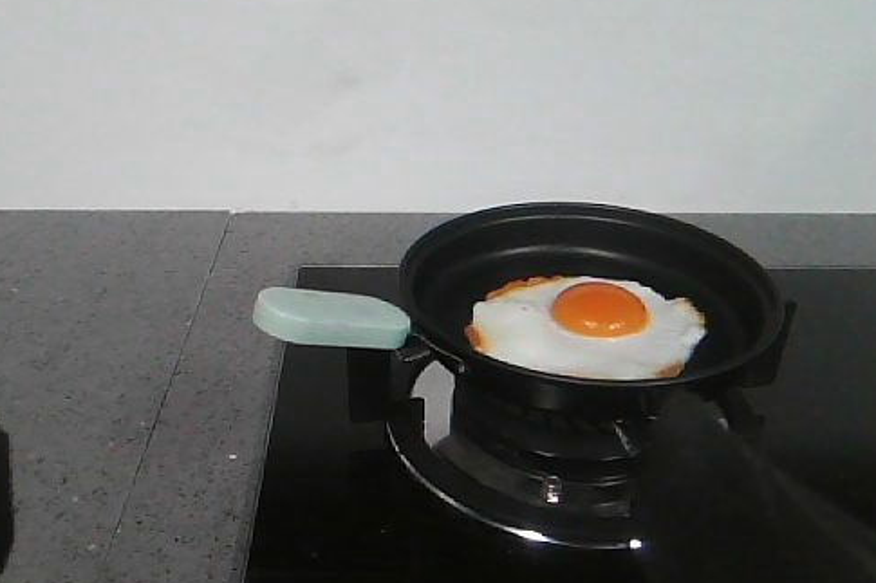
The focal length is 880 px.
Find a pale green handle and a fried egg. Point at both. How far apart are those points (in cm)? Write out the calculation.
Pale green handle: at (318, 318), depth ≈ 32.4 cm
Fried egg: at (575, 327), depth ≈ 39.2 cm
Offset across the image ≈ 11.1 cm
Depth offset = 39.2 − 32.4 = 6.8 cm
Total distance = √(offset across the image² + depth offset²) = √(11.1² + 6.8²) = 13.0 cm
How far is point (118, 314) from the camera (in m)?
0.557
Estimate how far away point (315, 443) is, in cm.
43.8
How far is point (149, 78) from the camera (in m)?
0.645
